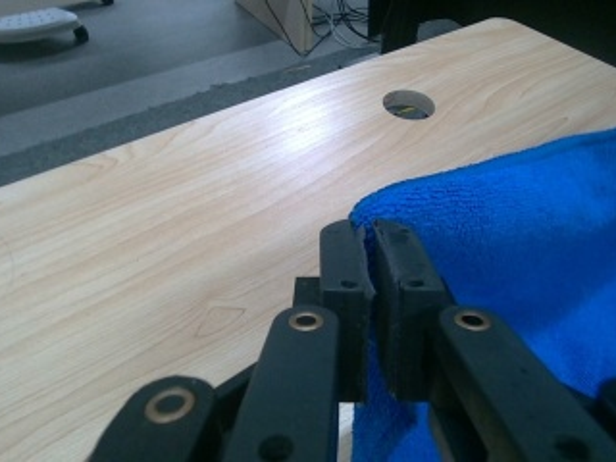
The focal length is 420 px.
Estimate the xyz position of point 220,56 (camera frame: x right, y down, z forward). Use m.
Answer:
(-0.330, -0.661, 1.592)

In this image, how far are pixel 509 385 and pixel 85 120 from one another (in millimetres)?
1502

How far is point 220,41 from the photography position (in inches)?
65.75

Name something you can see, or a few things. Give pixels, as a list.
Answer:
- cloth (578, 239)

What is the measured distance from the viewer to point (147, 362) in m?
0.227

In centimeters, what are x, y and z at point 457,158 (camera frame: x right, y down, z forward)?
(12.4, -6.0, 34.1)

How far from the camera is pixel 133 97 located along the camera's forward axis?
1402 mm

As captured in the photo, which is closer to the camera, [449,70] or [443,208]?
[443,208]

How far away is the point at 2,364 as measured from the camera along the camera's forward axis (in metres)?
0.225

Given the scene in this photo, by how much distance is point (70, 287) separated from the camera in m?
0.256

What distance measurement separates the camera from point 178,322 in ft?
0.796

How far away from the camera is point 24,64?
1.509 meters

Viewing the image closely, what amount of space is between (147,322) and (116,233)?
2.94 inches

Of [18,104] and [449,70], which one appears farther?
[18,104]

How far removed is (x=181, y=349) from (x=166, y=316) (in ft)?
0.078

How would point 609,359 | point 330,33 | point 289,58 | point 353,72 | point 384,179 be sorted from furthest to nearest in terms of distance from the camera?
point 330,33 > point 289,58 > point 353,72 > point 384,179 > point 609,359

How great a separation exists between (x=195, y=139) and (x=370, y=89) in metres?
0.175

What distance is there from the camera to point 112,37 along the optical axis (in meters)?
1.656
